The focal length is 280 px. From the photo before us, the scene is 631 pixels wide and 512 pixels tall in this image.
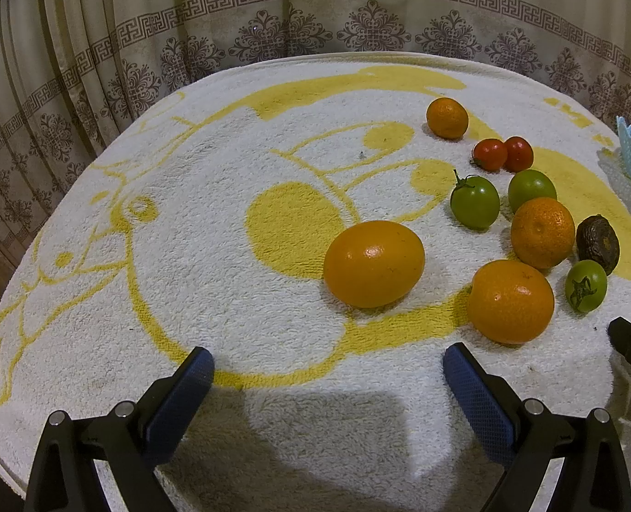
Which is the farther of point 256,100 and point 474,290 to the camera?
point 256,100

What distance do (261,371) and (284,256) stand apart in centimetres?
5.9

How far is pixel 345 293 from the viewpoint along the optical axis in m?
0.110

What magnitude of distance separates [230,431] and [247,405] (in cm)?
1.3

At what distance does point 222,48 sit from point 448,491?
652 millimetres

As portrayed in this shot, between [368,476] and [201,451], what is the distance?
66mm

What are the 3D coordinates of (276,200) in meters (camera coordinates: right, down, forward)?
(-0.024, -0.034, 0.172)

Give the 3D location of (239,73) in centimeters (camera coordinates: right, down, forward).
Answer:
(-12.1, -28.7, 36.5)

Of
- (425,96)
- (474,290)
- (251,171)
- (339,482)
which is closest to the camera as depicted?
(339,482)

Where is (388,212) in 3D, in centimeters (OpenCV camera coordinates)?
(4.2, -2.6, 15.9)

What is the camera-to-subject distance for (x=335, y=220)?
0.519 feet

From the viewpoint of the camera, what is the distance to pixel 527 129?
0.731 ft

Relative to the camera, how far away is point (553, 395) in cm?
8.1

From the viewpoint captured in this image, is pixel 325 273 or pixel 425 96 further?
pixel 425 96

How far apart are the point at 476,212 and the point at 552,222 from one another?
0.146 ft

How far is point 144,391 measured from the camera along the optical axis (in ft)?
0.331

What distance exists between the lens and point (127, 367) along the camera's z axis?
4.28 inches

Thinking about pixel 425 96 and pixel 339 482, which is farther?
pixel 425 96

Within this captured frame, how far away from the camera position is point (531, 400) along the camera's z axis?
5.7 centimetres

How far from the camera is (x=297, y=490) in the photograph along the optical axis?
0.076 m

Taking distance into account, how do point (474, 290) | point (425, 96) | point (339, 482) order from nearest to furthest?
point (339, 482), point (474, 290), point (425, 96)

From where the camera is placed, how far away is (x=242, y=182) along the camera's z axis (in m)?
0.186

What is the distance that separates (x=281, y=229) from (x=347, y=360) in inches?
3.18
